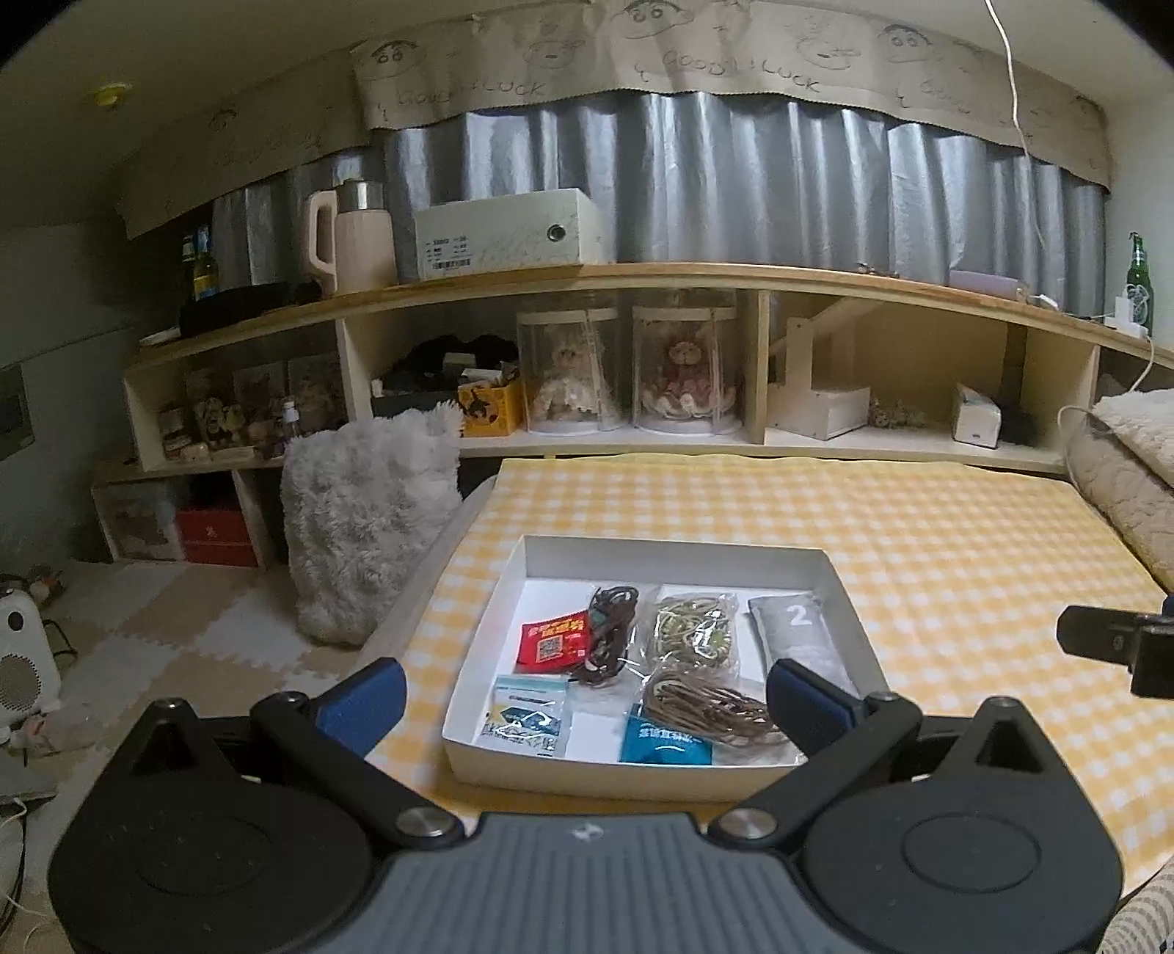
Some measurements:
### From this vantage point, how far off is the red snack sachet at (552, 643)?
473 millimeters.

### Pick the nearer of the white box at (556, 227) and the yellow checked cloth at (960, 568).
The yellow checked cloth.

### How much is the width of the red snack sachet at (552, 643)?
65 millimeters.

